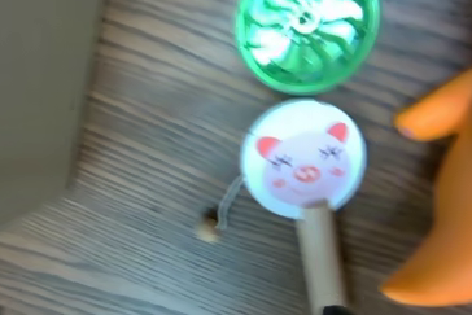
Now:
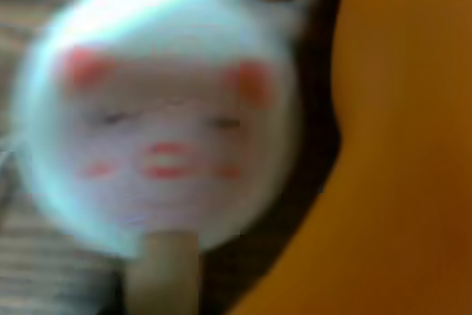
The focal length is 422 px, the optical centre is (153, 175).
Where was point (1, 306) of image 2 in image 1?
[239, 235]
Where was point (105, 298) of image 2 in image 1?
[293, 242]
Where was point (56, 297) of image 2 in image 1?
[268, 236]
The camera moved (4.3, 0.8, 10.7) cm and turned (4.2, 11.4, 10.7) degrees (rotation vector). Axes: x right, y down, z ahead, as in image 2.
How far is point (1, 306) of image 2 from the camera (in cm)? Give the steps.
Same point in image 1: (239, 235)
Lens distortion: small
Corrected for the turn = (239, 235) rotated by (-4.2, -11.4, -10.7) degrees = (167, 256)
Disparity in x = 167 - 1 = 166 px
Pixels from centre = 167 - 153 = 14 px
Depth = (focal length · move right - pixels from centre · move ahead) / disparity = (422 · 4.3 - 14 · 10.7) / 166 = (1814.6 - 149.8) / 166 = 1664.8 / 166 = 10.0 cm
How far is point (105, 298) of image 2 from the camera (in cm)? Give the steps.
Same point in image 1: (293, 242)
Lens distortion: small
Corrected for the turn = (293, 242) rotated by (-4.2, -11.4, -10.7) degrees = (218, 251)
Disparity in x = 218 - 105 = 113 px
Pixels from centre = 218 - 153 = 65 px
Depth = (focal length · move right - pixels from centre · move ahead) / disparity = (422 · 4.3 - 65 · 10.7) / 113 = (1814.6 - 695.5) / 113 = 1119.1 / 113 = 9.9 cm
